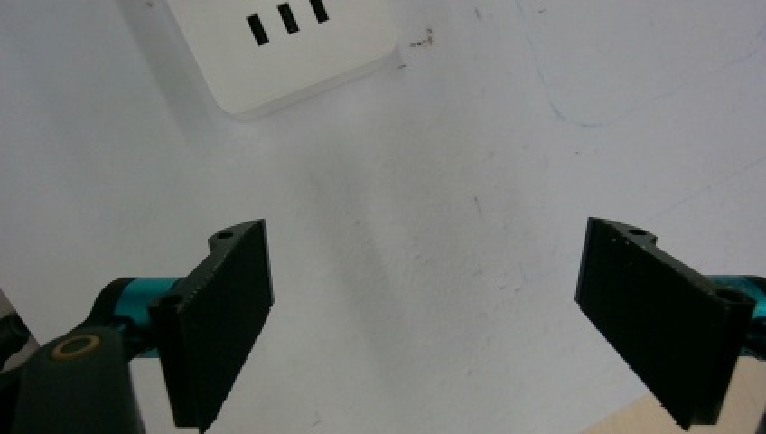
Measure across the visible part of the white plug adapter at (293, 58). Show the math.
True size ≈ 8.0 cm
Edge pixels: (196, 58), (383, 58)
Size in the image = 383 - 196 = 187 px
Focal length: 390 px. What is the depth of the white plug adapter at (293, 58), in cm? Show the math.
Depth = focal length * true size / size in the image = 390 * 8.0 / 187 = 16.7 cm
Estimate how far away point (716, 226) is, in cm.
26.4
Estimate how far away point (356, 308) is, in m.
0.22
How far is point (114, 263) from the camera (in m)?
0.19
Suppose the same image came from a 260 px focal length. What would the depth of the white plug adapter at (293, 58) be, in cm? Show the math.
Depth = focal length * true size / size in the image = 260 * 8.0 / 187 = 11.1 cm
